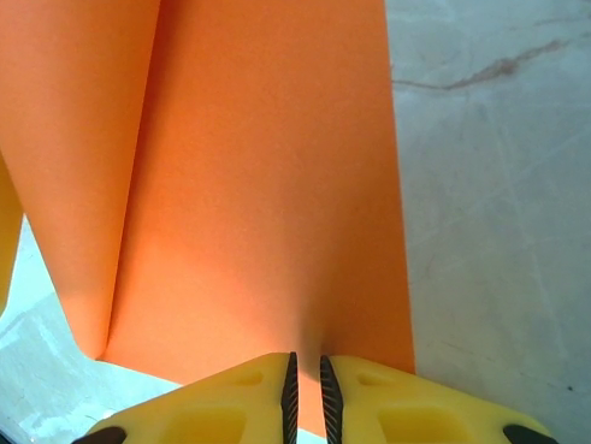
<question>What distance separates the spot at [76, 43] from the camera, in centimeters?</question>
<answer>6.6</answer>
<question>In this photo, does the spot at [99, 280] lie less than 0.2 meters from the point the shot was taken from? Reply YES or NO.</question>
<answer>YES</answer>
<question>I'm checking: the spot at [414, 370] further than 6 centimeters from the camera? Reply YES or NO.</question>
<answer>YES</answer>
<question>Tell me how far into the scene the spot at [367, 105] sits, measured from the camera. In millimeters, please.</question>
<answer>61</answer>
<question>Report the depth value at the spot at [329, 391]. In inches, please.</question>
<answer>3.2</answer>
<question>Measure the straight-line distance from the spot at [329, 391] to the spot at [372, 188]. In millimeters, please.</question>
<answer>37</answer>
